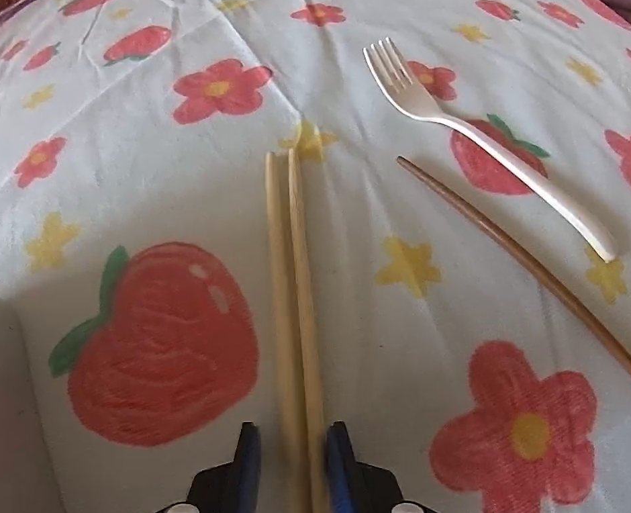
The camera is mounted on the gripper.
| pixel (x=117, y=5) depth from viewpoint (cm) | 29 |
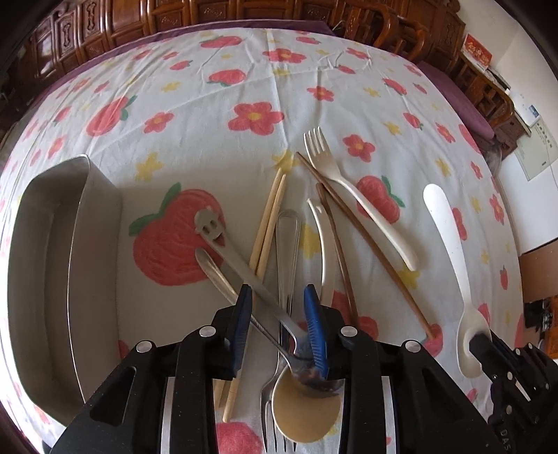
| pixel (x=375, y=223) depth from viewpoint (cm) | 17 |
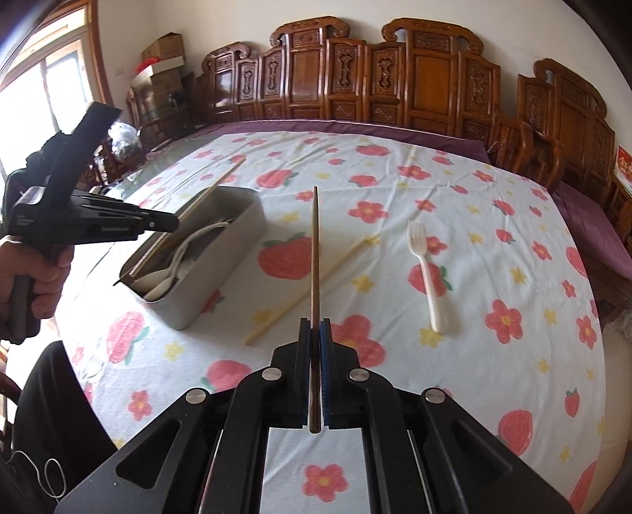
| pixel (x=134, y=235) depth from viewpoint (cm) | 15 |
